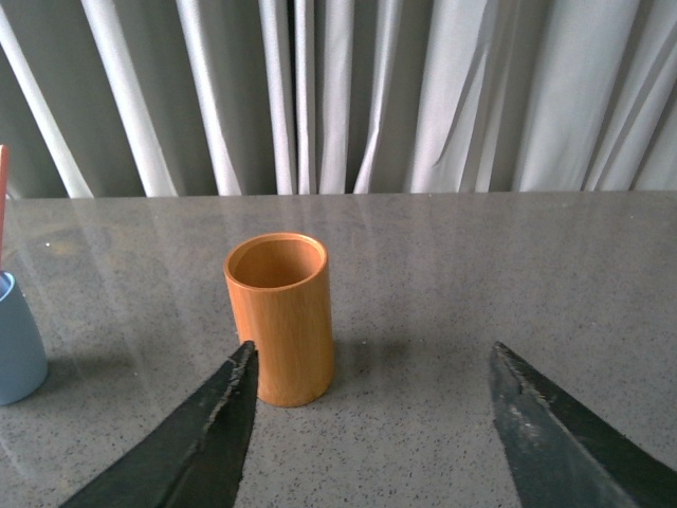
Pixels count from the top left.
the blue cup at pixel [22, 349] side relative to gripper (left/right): Left
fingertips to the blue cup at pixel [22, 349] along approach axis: 0.196m
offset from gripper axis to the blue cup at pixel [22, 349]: Left by 0.282m / down by 0.179m
